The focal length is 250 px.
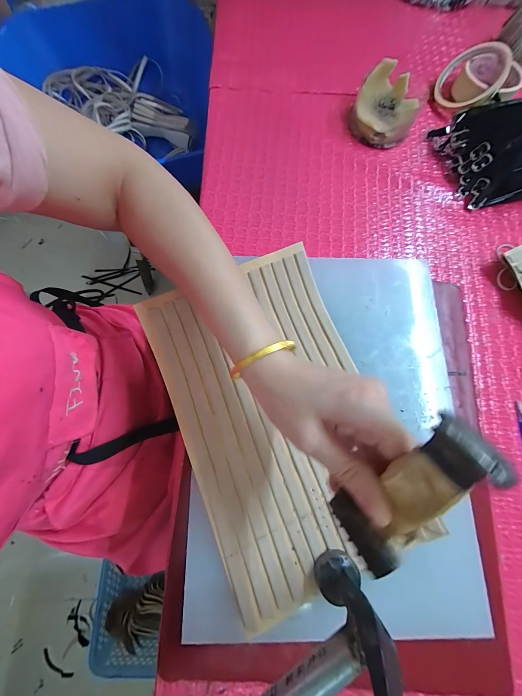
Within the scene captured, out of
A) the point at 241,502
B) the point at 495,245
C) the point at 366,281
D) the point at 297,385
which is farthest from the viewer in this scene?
the point at 495,245

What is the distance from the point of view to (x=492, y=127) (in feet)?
1.11

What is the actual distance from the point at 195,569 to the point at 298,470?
0.393 feet

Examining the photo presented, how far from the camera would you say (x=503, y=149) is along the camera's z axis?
0.33 metres

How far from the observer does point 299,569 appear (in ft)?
0.72

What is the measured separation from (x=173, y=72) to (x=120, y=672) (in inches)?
70.18

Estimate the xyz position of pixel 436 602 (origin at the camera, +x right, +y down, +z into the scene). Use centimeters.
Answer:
(15.6, 22.7, 22.5)

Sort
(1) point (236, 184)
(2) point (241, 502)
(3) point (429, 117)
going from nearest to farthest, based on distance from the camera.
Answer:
(2) point (241, 502) → (3) point (429, 117) → (1) point (236, 184)

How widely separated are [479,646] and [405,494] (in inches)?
10.98

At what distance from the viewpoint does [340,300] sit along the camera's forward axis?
28.0 cm

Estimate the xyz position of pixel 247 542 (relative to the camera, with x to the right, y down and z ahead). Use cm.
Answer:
(-1.2, 17.0, 22.2)

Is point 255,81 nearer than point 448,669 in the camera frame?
No

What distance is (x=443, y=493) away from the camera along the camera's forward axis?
105mm

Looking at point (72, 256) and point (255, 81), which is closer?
point (255, 81)

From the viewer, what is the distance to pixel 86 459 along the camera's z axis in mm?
292

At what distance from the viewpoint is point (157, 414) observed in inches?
14.18

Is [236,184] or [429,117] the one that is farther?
[236,184]

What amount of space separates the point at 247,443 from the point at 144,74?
44.82 inches

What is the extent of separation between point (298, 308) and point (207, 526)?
22.7 centimetres

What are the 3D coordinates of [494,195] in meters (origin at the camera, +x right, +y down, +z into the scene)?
(0.325, -0.212, 0.353)

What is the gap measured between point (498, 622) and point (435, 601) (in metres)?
0.09

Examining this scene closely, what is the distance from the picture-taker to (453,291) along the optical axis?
31.1cm

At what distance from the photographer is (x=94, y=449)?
0.29 metres
